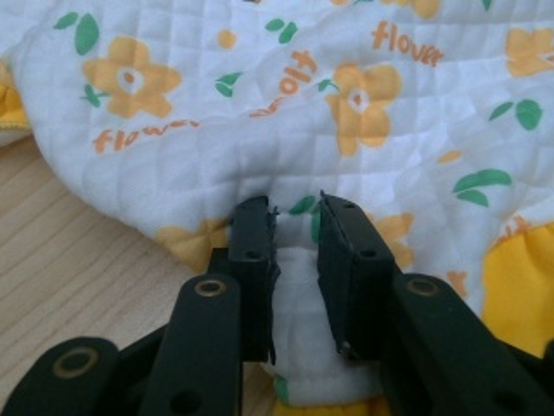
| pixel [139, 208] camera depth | 0.08 metres |
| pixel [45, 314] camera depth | 0.10 metres |
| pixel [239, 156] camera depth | 0.09 metres |
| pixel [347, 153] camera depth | 0.10 metres |
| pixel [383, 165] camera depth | 0.10 metres |
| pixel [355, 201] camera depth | 0.10 metres |
